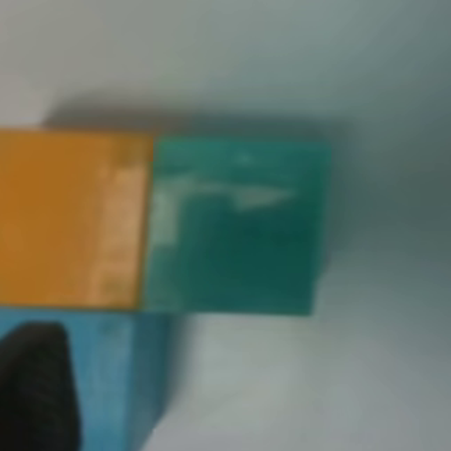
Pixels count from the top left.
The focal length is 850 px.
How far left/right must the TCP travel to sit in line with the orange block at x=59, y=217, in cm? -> 6 cm to the left.
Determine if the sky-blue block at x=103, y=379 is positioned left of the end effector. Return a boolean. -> True
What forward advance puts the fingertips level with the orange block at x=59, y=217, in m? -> ~0.08 m.
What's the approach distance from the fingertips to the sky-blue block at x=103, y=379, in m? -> ~0.06 m.
